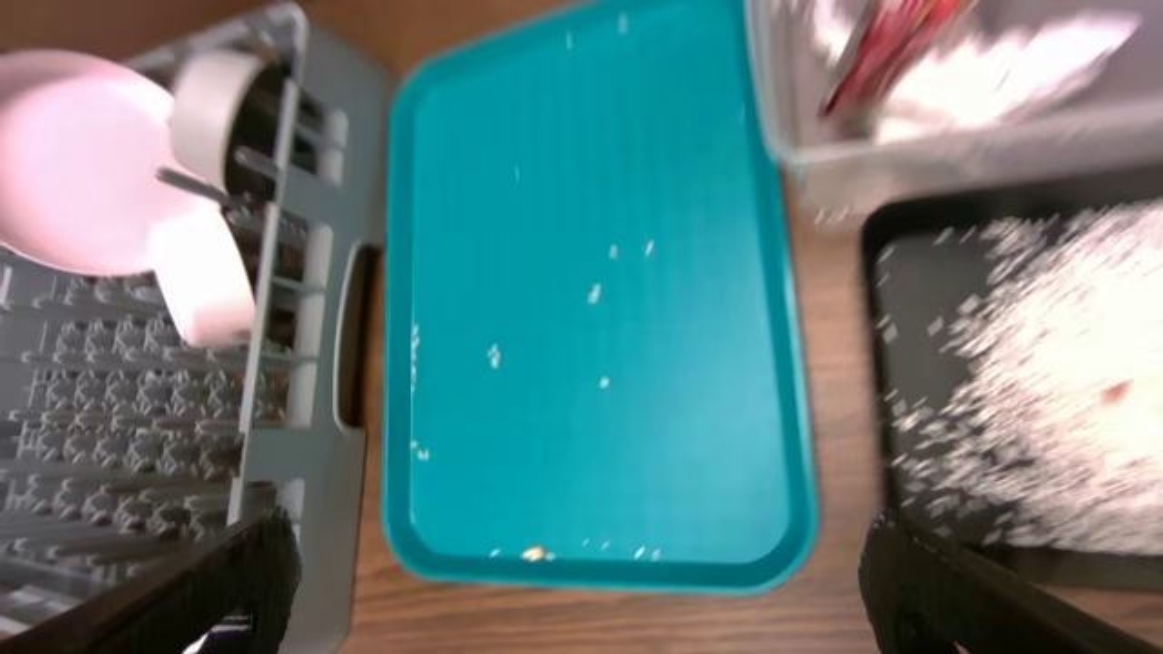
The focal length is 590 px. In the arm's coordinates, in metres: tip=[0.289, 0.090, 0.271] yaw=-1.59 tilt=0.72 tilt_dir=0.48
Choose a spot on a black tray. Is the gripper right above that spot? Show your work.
Black tray: pixel (931, 273)
Where the gripper would land: (761, 464)
Gap right in the image ≈ 0.097 m
Gap up in the image ≈ 0.106 m
Image right, in the arm's axes = (cos(yaw), sin(yaw)) = (cos(-1.59), sin(-1.59)) = (-0.019, -1.000)
Image up, in the arm's axes = (-sin(yaw), cos(yaw)) = (1.000, -0.019)
Move = gap right × image right + gap up × image up = 0.097 × (-0.019, -1.000) + 0.106 × (1.000, -0.019) = (0.104, -0.099) m
Target = tip + move = (0.289, 0.090) + (0.104, -0.099) = (0.393, -0.009) m
Distance to move = √(0.104² + (-0.099)²) = 0.144 m
Lined up (within 0.02 m)? 0.144 ≥ 0.02, so no
